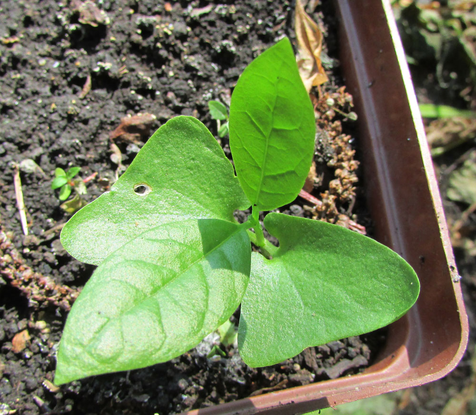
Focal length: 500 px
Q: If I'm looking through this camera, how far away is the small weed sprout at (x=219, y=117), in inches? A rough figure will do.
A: 6 in
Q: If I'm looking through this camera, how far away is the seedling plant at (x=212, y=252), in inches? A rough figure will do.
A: 4 in
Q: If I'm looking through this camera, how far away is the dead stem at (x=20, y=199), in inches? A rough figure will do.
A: 6 in
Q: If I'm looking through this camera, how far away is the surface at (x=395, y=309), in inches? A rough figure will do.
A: 4 in
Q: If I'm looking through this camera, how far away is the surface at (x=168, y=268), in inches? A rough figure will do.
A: 4 in
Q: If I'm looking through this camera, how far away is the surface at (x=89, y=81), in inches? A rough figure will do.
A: 6 in
